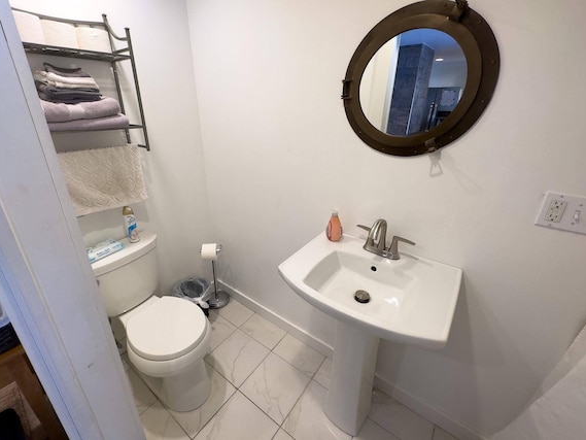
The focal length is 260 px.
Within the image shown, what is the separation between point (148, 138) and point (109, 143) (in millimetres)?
203

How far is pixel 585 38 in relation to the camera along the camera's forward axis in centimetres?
73

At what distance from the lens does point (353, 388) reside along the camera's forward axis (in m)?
1.16

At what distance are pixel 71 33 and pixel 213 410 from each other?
1861mm

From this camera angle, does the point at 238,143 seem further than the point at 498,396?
Yes

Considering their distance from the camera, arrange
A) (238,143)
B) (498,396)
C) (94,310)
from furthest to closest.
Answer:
(238,143)
(498,396)
(94,310)

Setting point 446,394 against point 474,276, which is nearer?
point 474,276

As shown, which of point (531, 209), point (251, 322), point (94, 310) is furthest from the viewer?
point (251, 322)

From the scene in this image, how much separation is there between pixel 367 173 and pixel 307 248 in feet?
1.37

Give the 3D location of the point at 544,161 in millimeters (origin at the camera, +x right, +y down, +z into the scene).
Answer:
(755, -177, 835)

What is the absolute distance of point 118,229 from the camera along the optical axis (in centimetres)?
142

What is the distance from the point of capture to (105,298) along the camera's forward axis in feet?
4.06

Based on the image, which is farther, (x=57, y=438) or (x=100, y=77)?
(x=100, y=77)

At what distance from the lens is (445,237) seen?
3.46ft

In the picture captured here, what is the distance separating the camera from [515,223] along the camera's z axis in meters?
0.92

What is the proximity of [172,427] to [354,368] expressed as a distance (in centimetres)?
92

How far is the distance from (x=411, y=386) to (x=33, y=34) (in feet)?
7.36

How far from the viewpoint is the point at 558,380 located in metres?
0.92

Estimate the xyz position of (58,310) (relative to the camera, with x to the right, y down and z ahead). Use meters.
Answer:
(-0.54, 0.21, 0.56)

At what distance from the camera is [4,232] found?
47 centimetres

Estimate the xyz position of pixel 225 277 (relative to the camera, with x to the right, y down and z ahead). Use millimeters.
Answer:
(-555, 466, 2077)

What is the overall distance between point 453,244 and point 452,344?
45 centimetres

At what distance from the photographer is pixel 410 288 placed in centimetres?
103
